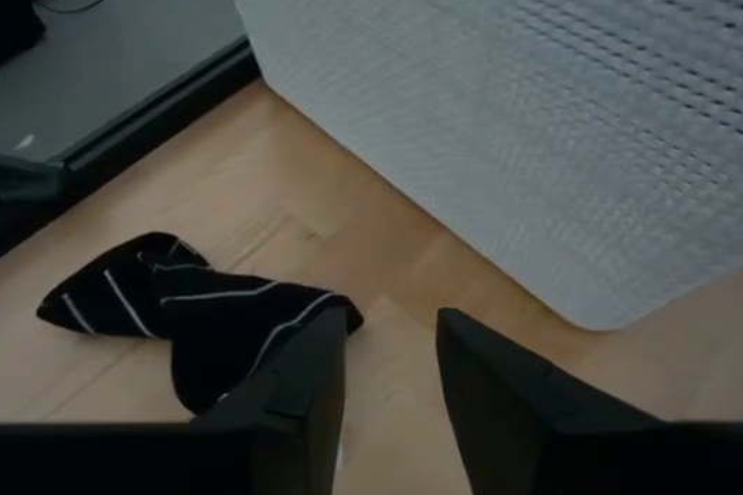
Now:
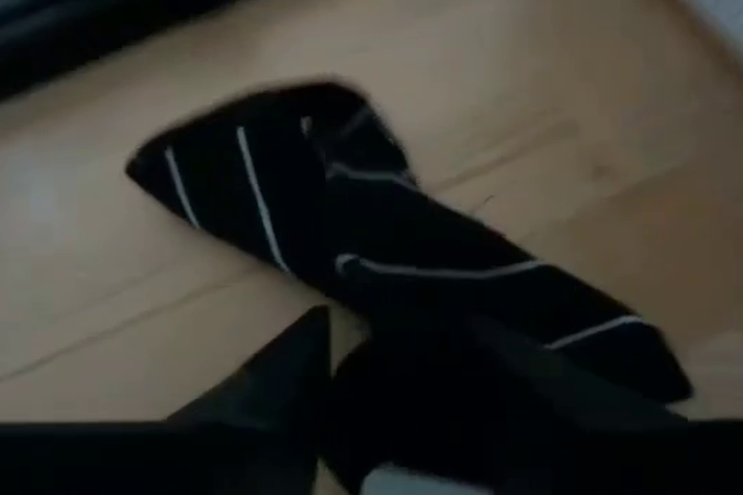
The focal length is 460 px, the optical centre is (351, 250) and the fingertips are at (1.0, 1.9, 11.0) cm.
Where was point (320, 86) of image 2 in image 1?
[147, 235]
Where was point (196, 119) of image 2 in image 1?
[77, 276]
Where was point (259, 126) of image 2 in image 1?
[116, 265]
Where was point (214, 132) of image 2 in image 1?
[90, 280]
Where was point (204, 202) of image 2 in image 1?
[94, 318]
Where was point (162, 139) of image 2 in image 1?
[58, 288]
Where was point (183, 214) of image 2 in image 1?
[81, 329]
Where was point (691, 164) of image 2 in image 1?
[353, 219]
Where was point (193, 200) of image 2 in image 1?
[86, 318]
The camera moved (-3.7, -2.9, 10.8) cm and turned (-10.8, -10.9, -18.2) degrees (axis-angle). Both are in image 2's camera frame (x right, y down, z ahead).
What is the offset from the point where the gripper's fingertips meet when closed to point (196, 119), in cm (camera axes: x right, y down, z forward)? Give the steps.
Match in image 1: (77, 276)
Lens distortion: small
With the camera's turn undone = (77, 276) rotated by (10.8, 10.9, 18.2) degrees = (197, 123)
Shift in y = 123 − 119 = 4 px, too small to triangulate
Depth by eye ≈ 13.2 cm
Right of the camera = (x − centre x) × depth / focal length = (196 − 351) × 13.2 / 460 = -4.4 cm
Down from the camera = (y − centre y) × depth / focal length = (119 − 250) × 13.2 / 460 = -3.8 cm
Offset = (right, down, depth) − fingertips = (-4.4, -3.8, 13.2) − (1.0, 1.9, 11.0) = (-5.4, -5.7, 2.2) cm
Would the fingertips close on that exact spot? no
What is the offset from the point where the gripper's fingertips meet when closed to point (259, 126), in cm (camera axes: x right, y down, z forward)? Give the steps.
Match in image 1: (116, 265)
Lens distortion: small, but the point shifts too little to triangulate reliably
Depth by eye ≈ 12.9 cm
Right of the camera = (x − centre x) × depth / focal length = (259 − 351) × 12.9 / 460 = -2.6 cm
Down from the camera = (y − centre y) × depth / focal length = (126 − 250) × 12.9 / 460 = -3.5 cm
Offset = (right, down, depth) − fingertips = (-2.6, -3.5, 12.9) − (1.0, 1.9, 11.0) = (-3.6, -5.4, 1.9) cm
Would the fingertips close on that exact spot? no
